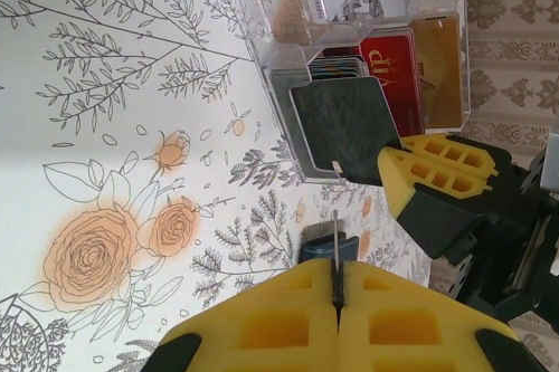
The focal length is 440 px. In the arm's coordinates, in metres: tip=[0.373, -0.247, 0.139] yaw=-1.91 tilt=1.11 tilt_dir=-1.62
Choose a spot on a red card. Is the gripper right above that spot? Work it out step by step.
Red card: at (388, 50)
Where the gripper would land: (22, 197)
Offset right in the picture ≈ 0.175 m
Offset up in the picture ≈ 0.045 m
Picture right, in the arm's axes = (cos(yaw), sin(yaw)) = (cos(-1.91), sin(-1.91)) = (-0.333, -0.943)
Picture up, in the arm's axes = (-sin(yaw), cos(yaw)) = (0.943, -0.333)
Move = offset right · picture right + offset up · picture up = 0.175 · (-0.333, -0.943) + 0.045 · (0.943, -0.333) = (-0.016, -0.180) m
Target = tip + move = (0.373, -0.247) + (-0.016, -0.180) = (0.357, -0.427) m
Length of the move = √((-0.016)² + (-0.180)²) = 0.181 m
Lined up (within 0.02 m)? 0.181 ≥ 0.02, so no
